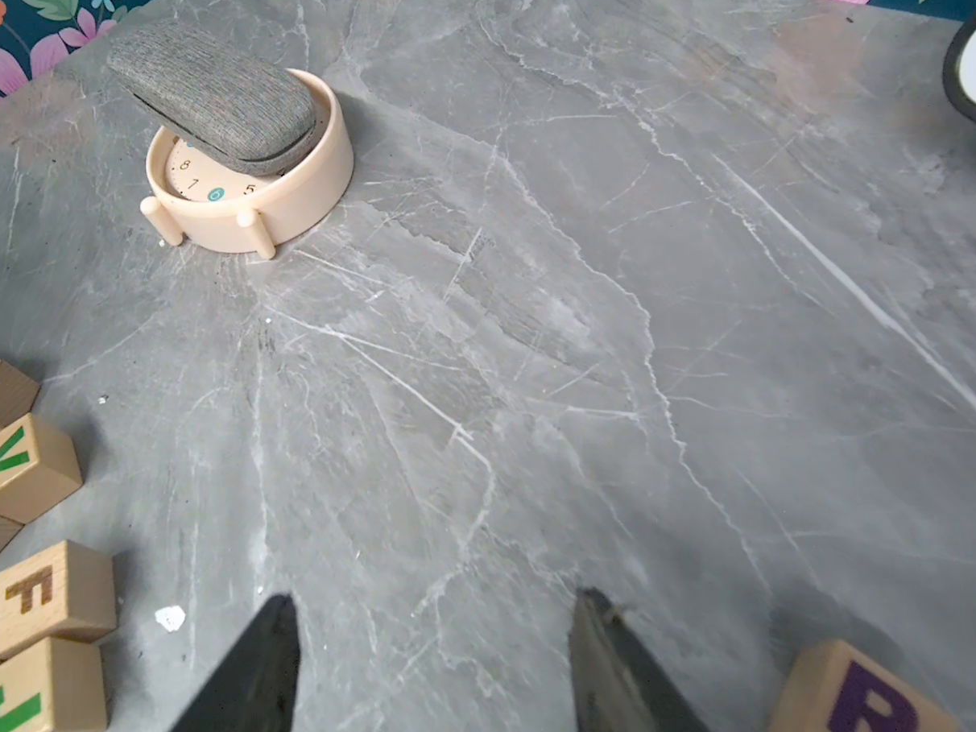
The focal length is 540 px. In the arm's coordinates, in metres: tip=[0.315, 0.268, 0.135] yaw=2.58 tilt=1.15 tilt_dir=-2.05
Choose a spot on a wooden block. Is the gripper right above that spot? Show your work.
Wooden block: pixel (852, 723)
Where the gripper would land: (479, 701)
Error right in the image ≈ 0.104 m
Error up in the image ≈ -0.008 m
Image right, in the arm's axes = (cos(yaw), sin(yaw)) = (cos(2.58), sin(2.58)) = (-0.846, 0.533)
Image up, in the arm's axes = (-sin(yaw), cos(yaw)) = (-0.533, -0.846)
Move = error right × image right + error up × image up = 0.104 × (-0.846, 0.533) + (-0.008) × (-0.533, -0.846) = (-0.084, 0.062) m
Goal = tip + move = (0.315, 0.268) + (-0.084, 0.062) = (0.231, 0.330) m
Length of the move = √((-0.084)² + 0.062²) = 0.104 m
Lined up (within 0.02 m)? 0.104 ≥ 0.02, so no
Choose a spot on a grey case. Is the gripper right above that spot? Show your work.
Grey case: pixel (245, 113)
Where the gripper would land: (479, 701)
Error right in the image ≈ -0.107 m
Error up in the image ≈ 0.245 m
Image right, in the arm's axes = (cos(yaw), sin(yaw)) = (cos(2.58), sin(2.58)) = (-0.846, 0.533)
Image up, in the arm's axes = (-sin(yaw), cos(yaw)) = (-0.533, -0.846)
Move = error right × image right + error up × image up = -0.107 × (-0.846, 0.533) + 0.245 × (-0.533, -0.846) = (-0.040, -0.264) m
Goal = tip + move = (0.315, 0.268) + (-0.040, -0.264) = (0.275, 0.004) m
Length of the move = √((-0.040)² + (-0.264)²) = 0.267 m
Lined up (within 0.02 m)? 0.267 ≥ 0.02, so no
